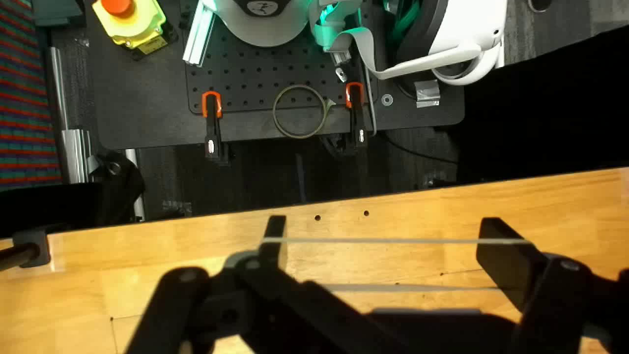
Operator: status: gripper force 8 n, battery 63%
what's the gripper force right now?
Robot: 8 n
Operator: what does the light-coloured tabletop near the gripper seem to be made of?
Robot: it looks like it's made of wood.
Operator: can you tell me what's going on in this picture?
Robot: a black gripper is over a pale wooden tabletop, with a dark platform beyond it holding a robot base, a yellow box with a round button and two orange and black clamps.
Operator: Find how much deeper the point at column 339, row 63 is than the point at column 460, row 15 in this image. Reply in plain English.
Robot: Approximately 0.126 m.
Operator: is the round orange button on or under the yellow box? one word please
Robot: on
